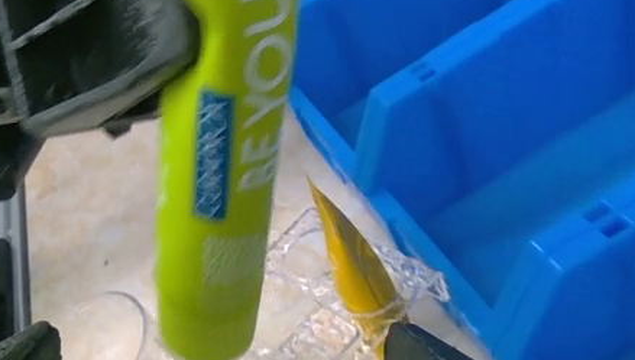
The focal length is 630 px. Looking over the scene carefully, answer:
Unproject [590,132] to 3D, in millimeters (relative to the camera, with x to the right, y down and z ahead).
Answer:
(187, -31, 463)

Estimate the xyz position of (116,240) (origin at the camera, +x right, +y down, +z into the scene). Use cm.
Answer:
(-19.2, 5.7, 57.6)

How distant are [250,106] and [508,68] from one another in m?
0.324

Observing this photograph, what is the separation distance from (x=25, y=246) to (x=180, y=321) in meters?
0.543

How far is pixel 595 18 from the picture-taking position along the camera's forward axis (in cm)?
41.8

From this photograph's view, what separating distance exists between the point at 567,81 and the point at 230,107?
37.1cm

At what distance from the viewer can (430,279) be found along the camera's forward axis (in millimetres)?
342

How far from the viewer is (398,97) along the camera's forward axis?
1.277 feet

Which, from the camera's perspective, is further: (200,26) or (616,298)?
(616,298)

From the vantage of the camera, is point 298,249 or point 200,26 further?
point 298,249

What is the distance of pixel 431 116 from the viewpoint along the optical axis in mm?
405

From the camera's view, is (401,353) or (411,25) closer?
(401,353)

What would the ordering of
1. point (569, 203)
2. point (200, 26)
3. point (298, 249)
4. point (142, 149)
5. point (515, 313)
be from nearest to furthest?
1. point (200, 26)
2. point (515, 313)
3. point (569, 203)
4. point (298, 249)
5. point (142, 149)

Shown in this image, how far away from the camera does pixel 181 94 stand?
121 millimetres

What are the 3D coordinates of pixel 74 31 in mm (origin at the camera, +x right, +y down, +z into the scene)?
(-55, -33, 138)

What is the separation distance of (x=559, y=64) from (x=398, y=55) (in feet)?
0.536

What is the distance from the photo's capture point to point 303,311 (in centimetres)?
44.8

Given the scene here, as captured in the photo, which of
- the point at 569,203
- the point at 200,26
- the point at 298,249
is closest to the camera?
the point at 200,26

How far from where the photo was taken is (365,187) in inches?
16.61

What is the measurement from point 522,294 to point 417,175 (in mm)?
145

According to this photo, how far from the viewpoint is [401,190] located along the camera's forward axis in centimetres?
43.0

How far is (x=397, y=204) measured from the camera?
40.9cm

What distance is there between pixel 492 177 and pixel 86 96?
36.4cm
